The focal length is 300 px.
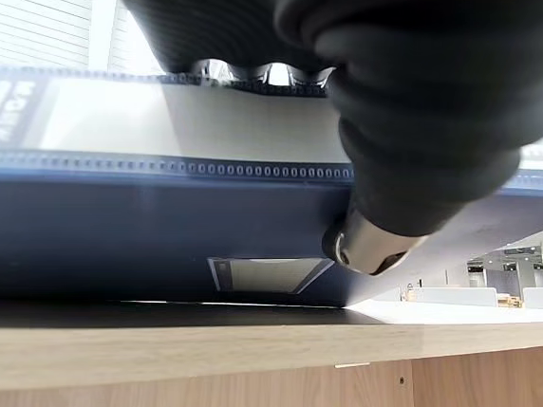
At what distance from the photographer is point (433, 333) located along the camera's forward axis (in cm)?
14.0

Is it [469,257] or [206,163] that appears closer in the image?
[206,163]

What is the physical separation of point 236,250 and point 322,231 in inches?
1.43

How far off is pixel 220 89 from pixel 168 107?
16 millimetres

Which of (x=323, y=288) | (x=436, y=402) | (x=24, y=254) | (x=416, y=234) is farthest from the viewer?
(x=436, y=402)

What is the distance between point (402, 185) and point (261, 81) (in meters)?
0.054

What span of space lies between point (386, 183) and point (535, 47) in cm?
3.2

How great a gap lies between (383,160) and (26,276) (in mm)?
160

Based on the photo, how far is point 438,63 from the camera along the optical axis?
4.6 cm

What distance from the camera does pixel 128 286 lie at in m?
0.155

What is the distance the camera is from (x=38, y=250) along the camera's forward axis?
0.376ft

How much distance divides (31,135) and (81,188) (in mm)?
17

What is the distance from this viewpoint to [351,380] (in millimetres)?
449

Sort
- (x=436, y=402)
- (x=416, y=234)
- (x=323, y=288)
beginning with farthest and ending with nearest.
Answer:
(x=436, y=402), (x=323, y=288), (x=416, y=234)

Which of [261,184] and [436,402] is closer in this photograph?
[261,184]

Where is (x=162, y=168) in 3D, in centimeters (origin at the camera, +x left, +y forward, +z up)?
(2.9, 8.2, 0.9)

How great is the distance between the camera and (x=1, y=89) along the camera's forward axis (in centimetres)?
8.4

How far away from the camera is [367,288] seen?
0.579 ft

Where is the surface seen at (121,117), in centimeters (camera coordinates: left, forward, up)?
(4.1, 8.4, 2.3)

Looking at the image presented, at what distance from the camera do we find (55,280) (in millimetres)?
142

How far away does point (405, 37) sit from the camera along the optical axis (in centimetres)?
4.6

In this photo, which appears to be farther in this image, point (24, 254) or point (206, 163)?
point (24, 254)

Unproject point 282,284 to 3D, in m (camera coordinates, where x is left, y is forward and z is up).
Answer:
(-0.006, 0.156, -0.043)
